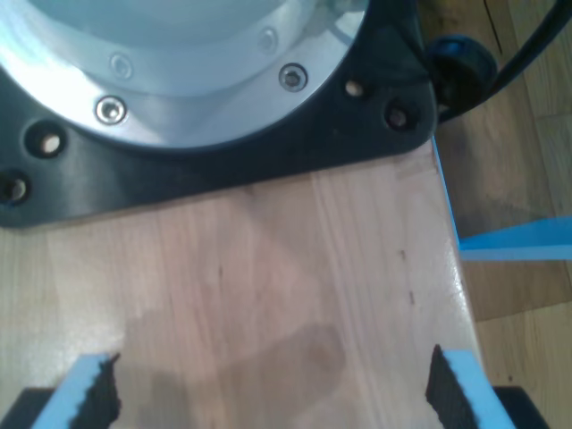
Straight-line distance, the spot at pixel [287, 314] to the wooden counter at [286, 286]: 0.9 cm.
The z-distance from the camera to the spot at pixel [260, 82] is 13.5 cm.
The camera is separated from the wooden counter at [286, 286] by 17.4 cm.
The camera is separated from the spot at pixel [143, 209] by 17.1 cm.
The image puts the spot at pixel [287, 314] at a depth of 17.3 cm.
